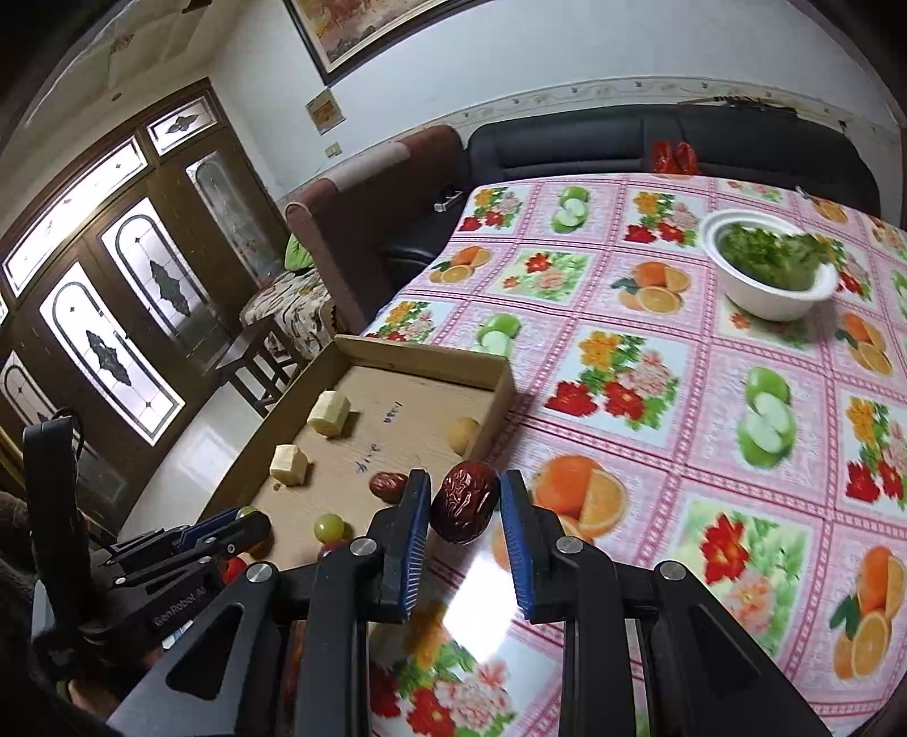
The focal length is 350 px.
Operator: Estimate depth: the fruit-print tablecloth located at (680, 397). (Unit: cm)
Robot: About 21.6 cm from the camera.
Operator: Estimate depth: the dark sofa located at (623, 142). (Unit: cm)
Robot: About 95.8 cm from the camera.
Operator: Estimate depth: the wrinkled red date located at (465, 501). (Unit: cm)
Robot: About 11.5 cm from the camera.
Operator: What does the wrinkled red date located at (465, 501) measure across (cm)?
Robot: 2.0 cm
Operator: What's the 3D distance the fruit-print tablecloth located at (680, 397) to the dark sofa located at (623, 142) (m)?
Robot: About 1.273 m, straight-line.
